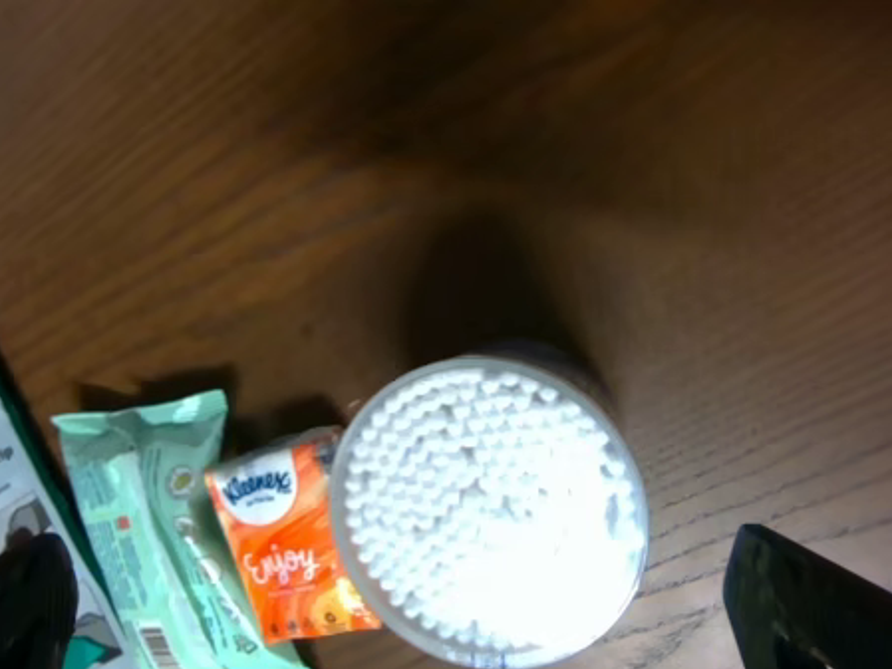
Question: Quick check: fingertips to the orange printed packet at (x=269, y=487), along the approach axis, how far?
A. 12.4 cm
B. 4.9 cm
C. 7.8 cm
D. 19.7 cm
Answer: A.

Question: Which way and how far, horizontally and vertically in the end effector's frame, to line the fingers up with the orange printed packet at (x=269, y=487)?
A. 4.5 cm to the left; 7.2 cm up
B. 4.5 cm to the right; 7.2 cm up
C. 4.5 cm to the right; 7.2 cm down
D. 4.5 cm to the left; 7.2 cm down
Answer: D.

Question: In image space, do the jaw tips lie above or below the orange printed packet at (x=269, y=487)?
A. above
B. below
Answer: B.

